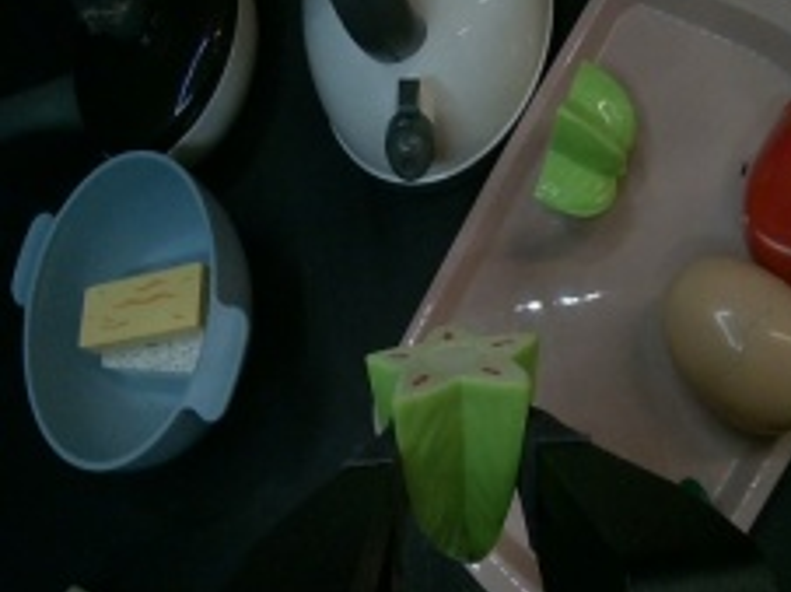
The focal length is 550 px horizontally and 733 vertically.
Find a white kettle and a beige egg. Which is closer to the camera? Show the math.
White kettle: pixel (421, 5), depth ≈ 23.1 cm
Beige egg: pixel (754, 338), depth ≈ 20.2 cm
Depths: 20.2 < 23.1
Answer: beige egg
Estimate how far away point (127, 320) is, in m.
0.275
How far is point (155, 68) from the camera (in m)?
0.295
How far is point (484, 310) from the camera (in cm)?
27.0
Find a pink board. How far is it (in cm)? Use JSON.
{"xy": [701, 40], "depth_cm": 25.8}
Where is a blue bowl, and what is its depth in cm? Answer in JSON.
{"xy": [43, 285], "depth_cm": 28.2}
